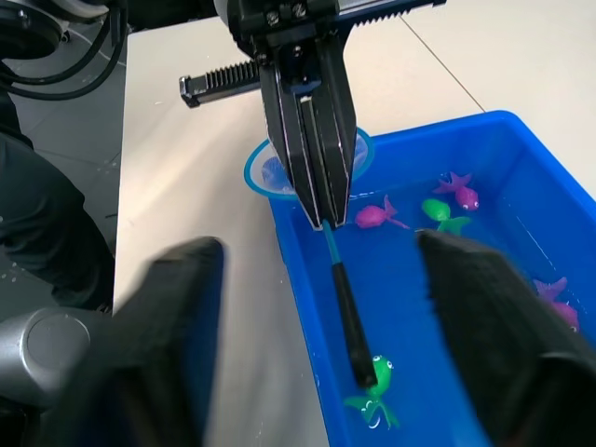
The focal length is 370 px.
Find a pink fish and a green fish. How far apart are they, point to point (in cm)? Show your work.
Pink fish: at (467, 196), depth ≈ 30.1 cm
Green fish: at (438, 209), depth ≈ 29.1 cm
Gap in the image plane ≈ 3.0 cm
Depth gap = 30.1 − 29.1 = 1.0 cm
Distance = √(gap in the image plane² + depth gap²) = √(3.0² + 1.0²) = 3.2 cm
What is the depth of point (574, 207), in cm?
23.6
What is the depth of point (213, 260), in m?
0.080
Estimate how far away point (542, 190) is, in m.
0.258
